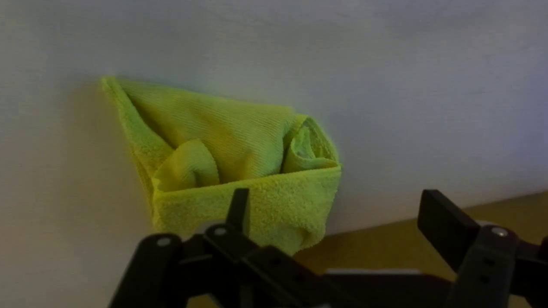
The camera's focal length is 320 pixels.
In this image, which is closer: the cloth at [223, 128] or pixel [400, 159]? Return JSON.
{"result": "cloth at [223, 128]"}

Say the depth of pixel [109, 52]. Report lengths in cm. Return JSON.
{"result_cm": 25.1}

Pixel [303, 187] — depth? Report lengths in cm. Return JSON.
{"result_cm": 22.3}

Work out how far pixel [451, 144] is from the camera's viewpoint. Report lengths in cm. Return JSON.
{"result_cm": 26.1}

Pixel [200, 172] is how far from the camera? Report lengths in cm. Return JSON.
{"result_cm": 22.9}

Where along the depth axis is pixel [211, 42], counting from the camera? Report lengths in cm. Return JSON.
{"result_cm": 23.8}

